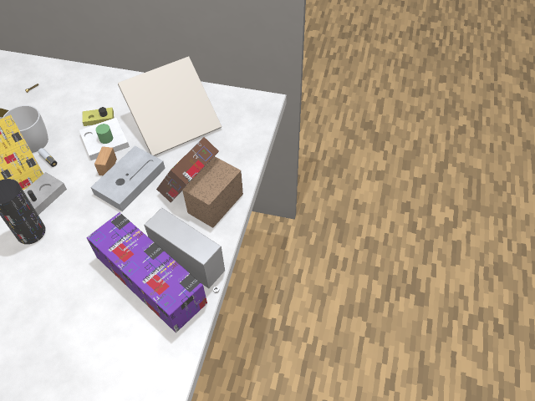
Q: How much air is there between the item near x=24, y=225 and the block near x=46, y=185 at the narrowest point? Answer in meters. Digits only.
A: 0.011
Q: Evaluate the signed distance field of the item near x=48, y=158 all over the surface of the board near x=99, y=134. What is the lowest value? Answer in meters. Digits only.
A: 0.063
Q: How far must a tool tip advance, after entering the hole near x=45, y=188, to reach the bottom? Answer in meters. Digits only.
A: 0.005
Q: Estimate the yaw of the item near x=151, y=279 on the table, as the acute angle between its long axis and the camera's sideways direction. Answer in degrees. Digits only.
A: 43
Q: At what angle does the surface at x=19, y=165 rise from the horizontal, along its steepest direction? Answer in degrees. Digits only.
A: 62
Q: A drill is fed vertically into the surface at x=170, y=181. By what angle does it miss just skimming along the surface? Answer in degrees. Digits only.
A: 0
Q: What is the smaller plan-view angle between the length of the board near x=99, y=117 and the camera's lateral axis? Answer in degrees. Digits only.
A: 10
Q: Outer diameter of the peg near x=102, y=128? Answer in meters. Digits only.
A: 0.028
